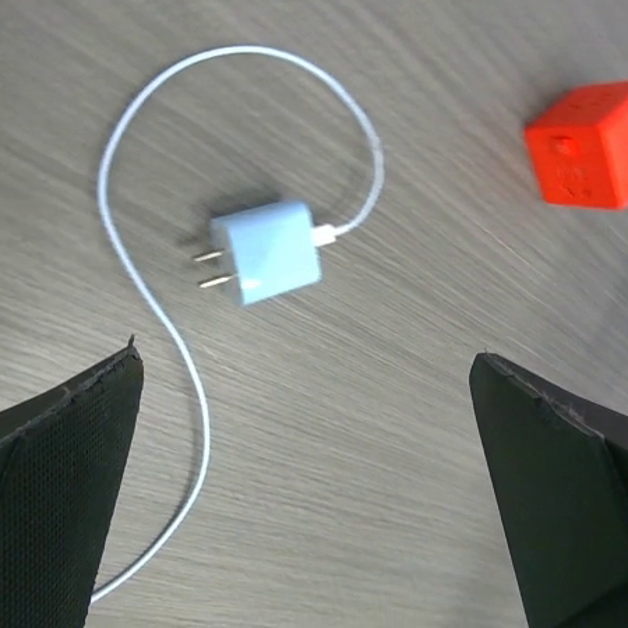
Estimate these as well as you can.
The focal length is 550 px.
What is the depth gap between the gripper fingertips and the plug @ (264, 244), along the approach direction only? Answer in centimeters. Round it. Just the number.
10
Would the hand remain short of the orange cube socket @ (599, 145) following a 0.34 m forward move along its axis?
No
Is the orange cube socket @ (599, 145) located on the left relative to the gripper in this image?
No
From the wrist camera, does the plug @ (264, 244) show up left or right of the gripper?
left
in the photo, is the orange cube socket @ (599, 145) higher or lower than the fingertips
Higher
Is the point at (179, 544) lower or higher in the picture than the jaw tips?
Lower
